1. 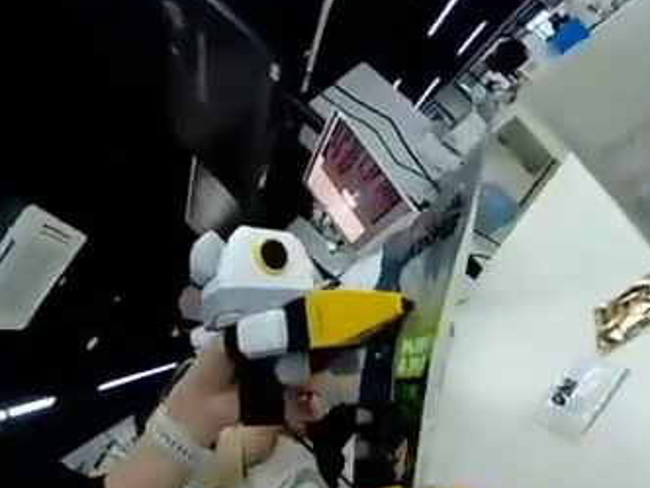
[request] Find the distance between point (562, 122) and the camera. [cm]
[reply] 9 cm
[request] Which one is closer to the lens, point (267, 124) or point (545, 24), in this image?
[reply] point (267, 124)
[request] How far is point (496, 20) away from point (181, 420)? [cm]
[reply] 574 cm
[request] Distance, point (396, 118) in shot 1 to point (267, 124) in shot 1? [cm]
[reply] 423 cm
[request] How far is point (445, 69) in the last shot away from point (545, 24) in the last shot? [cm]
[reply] 152 cm
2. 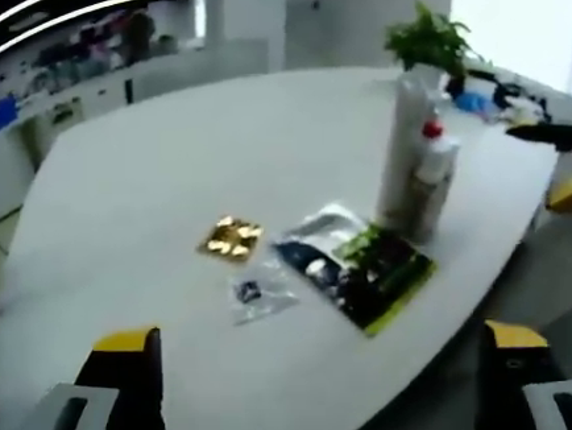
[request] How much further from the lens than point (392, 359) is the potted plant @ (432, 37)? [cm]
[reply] 58 cm
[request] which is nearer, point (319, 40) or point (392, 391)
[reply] point (392, 391)
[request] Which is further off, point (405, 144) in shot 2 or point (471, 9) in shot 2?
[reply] point (471, 9) in shot 2
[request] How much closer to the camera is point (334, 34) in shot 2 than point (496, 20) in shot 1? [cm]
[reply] 195 cm
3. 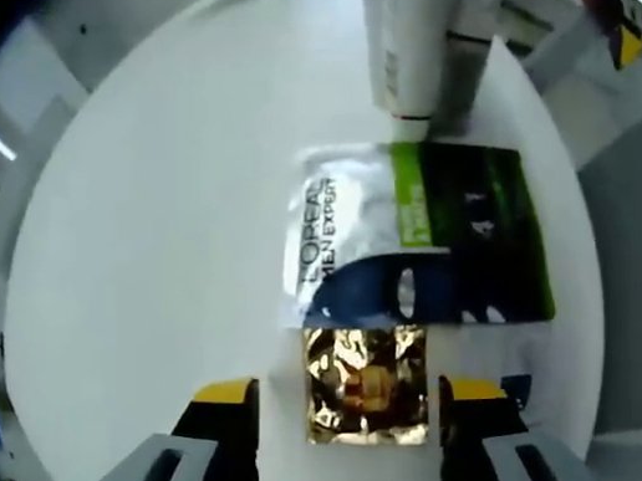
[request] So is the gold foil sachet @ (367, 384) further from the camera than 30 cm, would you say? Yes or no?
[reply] no
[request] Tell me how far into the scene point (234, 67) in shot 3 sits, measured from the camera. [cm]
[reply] 26 cm
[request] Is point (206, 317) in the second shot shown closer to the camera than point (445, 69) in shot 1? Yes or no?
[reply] yes
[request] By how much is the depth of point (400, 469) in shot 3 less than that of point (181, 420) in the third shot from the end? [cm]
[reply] 18 cm
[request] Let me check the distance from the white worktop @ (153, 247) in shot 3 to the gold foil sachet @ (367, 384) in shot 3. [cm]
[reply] 18 cm
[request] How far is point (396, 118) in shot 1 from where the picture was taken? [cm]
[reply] 461 cm
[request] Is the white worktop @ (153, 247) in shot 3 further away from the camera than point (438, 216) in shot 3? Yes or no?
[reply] yes
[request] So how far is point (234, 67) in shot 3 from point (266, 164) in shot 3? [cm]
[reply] 19 cm
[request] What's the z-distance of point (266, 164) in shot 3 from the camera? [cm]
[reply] 18 cm
